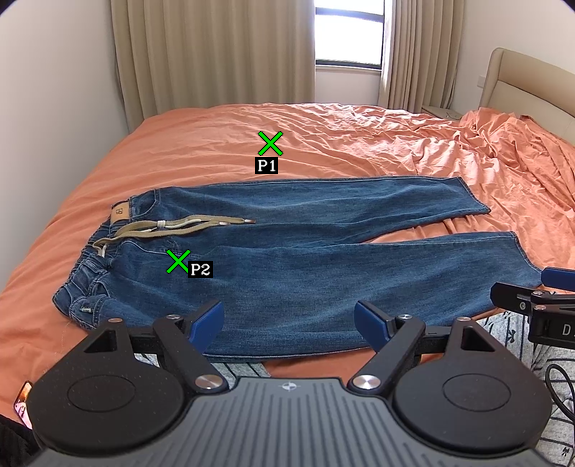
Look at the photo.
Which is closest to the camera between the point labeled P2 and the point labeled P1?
point labeled P2
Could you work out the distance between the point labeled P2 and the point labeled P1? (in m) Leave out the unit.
0.52
